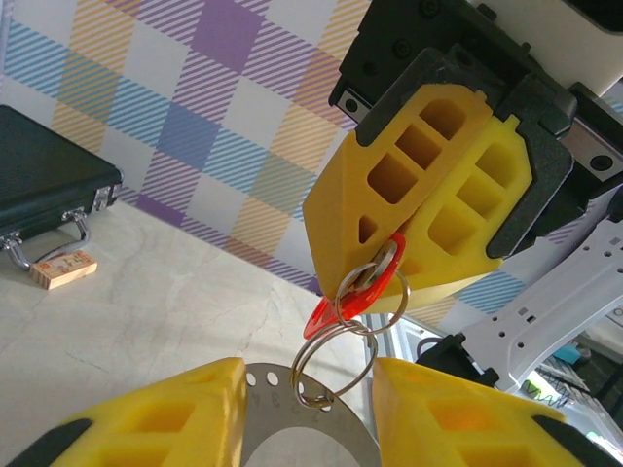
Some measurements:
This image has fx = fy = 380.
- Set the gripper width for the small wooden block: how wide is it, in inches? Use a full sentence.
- The small wooden block has a width of 1.3 inches.
